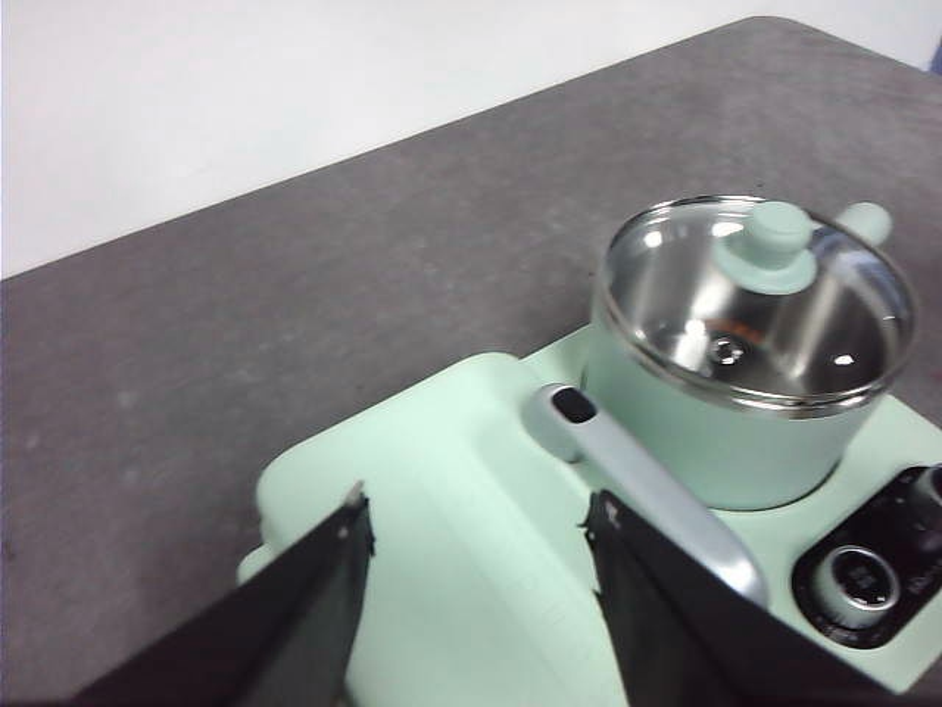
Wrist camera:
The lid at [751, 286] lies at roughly 32.8 centimeters from the camera.
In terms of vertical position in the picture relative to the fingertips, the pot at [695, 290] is further up.
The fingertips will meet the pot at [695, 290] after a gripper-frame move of 11.9 centimeters to the right, 2.8 centimeters down and 26.1 centimeters forward.
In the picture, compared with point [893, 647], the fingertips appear higher.
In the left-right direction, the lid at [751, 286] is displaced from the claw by 13.0 centimeters to the right.
